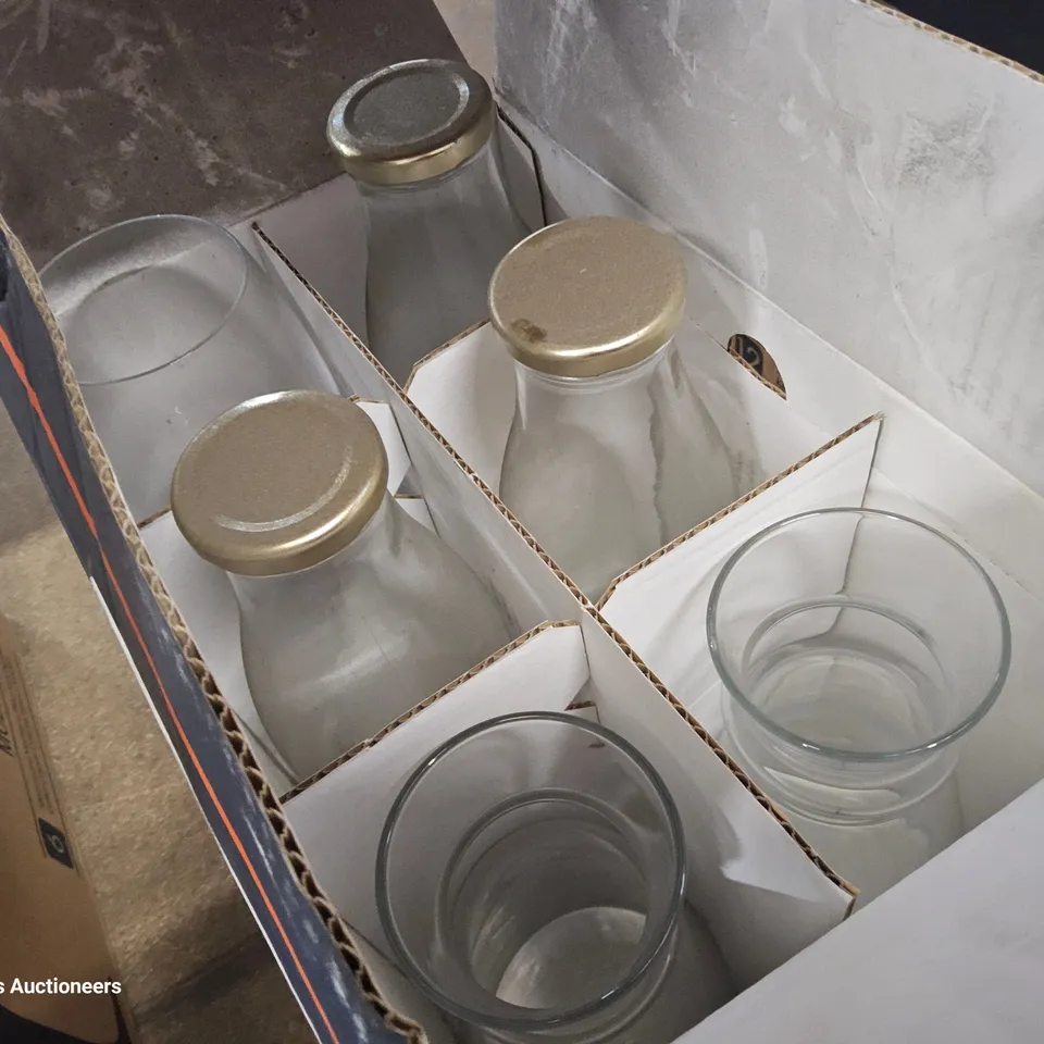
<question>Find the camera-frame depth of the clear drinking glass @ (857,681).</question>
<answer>429 millimetres</answer>
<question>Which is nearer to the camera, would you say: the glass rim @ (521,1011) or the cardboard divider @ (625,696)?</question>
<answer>the glass rim</answer>
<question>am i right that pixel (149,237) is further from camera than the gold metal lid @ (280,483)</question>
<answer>yes</answer>
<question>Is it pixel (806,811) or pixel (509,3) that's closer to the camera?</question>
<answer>pixel (806,811)</answer>
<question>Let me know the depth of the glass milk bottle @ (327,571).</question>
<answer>377 millimetres</answer>
